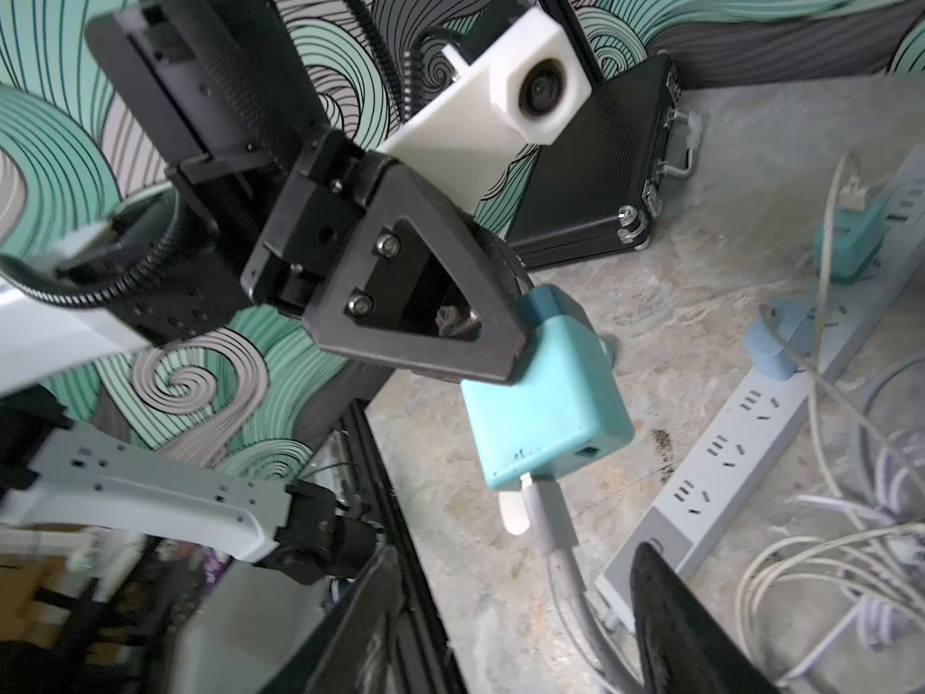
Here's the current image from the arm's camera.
Q1. How much should the hand move up or down, in its own frame, to line up with the teal charger at x=551, y=423? Give it in meters.
A1. The teal charger at x=551, y=423 is 0.025 meters up.

Q2. Tell me the sideways distance I'd have to cover to line up with the white power strip at x=747, y=437. Give it in meters.
A2. About 0.183 meters right.

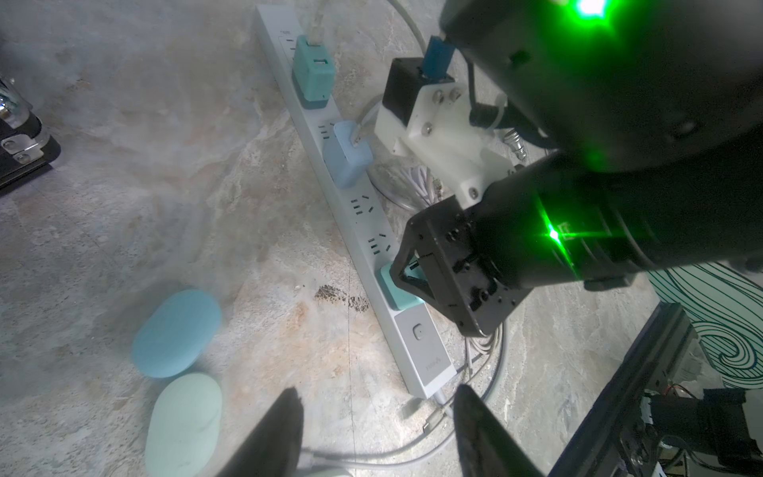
Q3. Tell me the sideways distance I'd have to cover to line up with the grey power strip at x=419, y=353. Give it in meters.
A3. About 0.042 meters right.

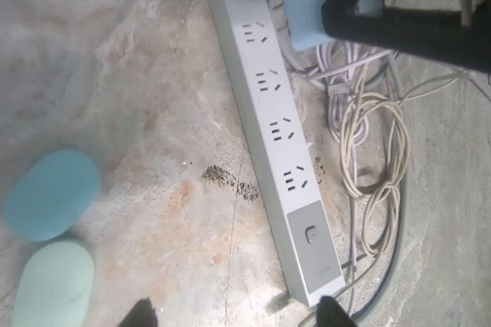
Q4. Tell me the sideways distance I'd have to cover to line up with the long white power strip at x=259, y=79. Give it in meters.
A4. About 0.022 meters right.

